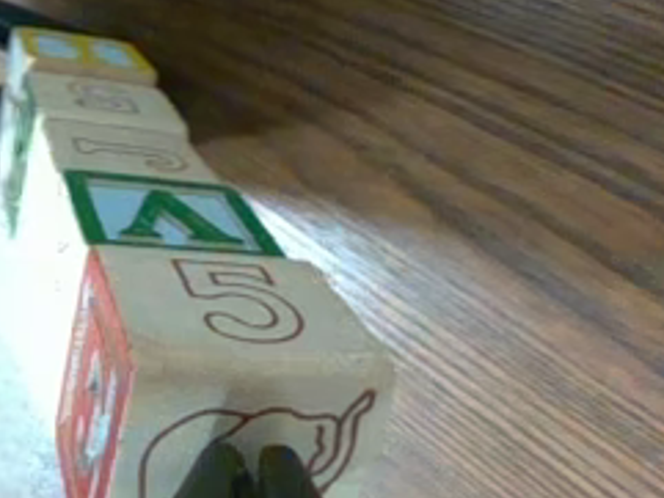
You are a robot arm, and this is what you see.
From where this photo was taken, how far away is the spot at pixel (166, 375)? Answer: About 9.1 cm.
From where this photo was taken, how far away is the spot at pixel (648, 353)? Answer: About 15.2 cm.
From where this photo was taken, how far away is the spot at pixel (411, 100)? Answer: About 17.3 cm.
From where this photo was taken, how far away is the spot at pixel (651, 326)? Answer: About 15.1 cm.
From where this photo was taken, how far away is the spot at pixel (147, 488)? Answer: About 9.7 cm.
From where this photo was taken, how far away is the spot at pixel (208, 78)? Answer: About 20.7 cm.
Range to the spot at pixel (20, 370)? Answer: About 27.7 cm.
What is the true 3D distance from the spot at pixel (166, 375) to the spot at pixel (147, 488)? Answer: About 1.4 cm.
